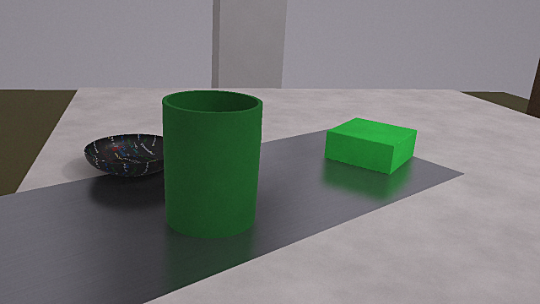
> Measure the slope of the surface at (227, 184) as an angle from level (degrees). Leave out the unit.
89
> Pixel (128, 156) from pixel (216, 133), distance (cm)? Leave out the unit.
22.8
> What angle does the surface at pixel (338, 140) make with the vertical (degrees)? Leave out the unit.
0
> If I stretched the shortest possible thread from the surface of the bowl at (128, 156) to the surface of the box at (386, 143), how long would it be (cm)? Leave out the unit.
18.6
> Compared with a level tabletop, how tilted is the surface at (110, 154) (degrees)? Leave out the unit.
31
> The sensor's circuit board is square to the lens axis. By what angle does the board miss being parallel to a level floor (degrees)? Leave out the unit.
71
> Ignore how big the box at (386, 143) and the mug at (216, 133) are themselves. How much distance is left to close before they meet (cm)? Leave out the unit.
14.0
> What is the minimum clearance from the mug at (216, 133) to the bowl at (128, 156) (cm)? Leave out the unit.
5.1
